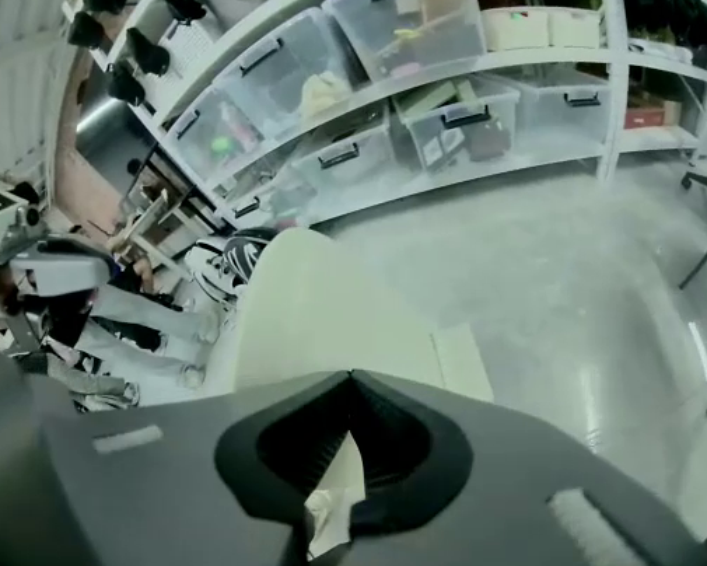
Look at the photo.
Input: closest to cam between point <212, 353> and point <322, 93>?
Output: point <322, 93>
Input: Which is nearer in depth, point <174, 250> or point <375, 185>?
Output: point <375, 185>
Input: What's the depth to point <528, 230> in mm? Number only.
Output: 672
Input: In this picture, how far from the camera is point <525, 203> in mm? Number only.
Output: 732
